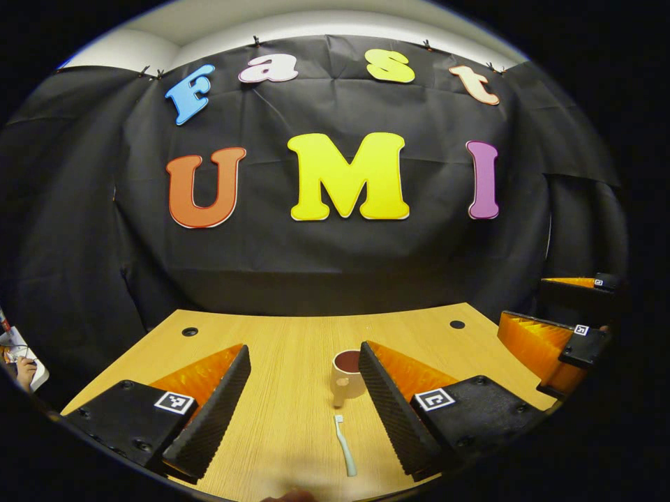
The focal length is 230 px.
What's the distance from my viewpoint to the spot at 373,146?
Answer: about 0.661 metres
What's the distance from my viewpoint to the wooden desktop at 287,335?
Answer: about 0.625 metres
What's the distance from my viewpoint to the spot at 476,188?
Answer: about 0.679 metres
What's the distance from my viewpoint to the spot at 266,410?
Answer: about 0.314 metres
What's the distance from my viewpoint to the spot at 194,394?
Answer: about 0.064 metres
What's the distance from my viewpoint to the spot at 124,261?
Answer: about 0.598 metres
